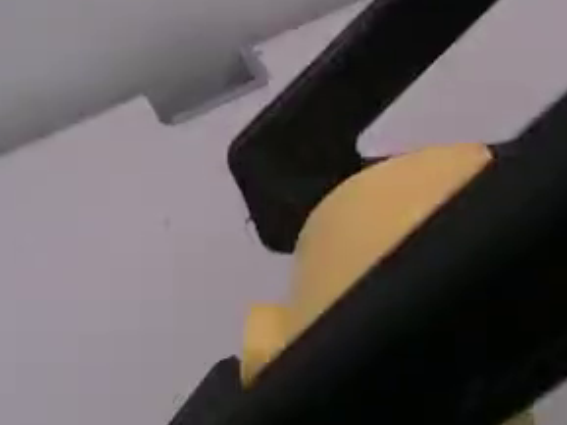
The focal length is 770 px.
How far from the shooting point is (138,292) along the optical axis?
369 mm

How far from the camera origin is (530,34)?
434mm

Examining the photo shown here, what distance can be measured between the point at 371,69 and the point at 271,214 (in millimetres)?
22

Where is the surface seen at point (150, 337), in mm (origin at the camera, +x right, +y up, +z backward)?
(-59, -55, -357)

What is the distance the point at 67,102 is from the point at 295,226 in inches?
14.65

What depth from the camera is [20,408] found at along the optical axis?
346 millimetres

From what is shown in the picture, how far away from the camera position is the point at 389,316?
0.141ft

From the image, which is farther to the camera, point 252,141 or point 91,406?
point 91,406

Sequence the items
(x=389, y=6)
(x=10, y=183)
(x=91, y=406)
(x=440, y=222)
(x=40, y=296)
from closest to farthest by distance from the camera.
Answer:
(x=440, y=222), (x=389, y=6), (x=91, y=406), (x=40, y=296), (x=10, y=183)

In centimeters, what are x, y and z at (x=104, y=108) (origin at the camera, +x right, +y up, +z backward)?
(-10.4, 6.2, -45.6)

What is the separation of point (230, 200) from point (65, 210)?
8.4cm

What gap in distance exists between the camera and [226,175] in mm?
402

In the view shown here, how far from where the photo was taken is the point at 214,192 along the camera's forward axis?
0.397 m

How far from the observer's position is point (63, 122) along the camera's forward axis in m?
0.451

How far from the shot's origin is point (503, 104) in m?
0.408

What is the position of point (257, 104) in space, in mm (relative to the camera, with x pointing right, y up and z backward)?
(-14, 61, -428)

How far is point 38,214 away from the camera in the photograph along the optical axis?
1.315 ft

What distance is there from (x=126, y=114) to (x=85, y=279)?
10.3cm

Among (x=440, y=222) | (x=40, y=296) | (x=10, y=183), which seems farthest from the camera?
(x=10, y=183)

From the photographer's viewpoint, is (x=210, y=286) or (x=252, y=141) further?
(x=210, y=286)

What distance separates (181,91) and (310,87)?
14.33 inches
